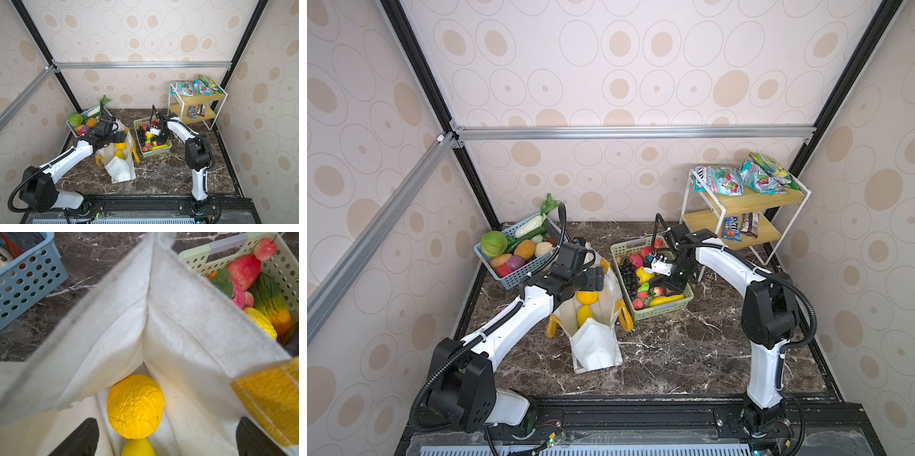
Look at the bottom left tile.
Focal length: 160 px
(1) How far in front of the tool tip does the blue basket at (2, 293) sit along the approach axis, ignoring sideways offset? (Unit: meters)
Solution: 0.146
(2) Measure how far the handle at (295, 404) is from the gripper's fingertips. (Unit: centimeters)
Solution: 6.6
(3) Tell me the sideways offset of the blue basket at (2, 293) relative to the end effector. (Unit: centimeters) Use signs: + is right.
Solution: -20.6
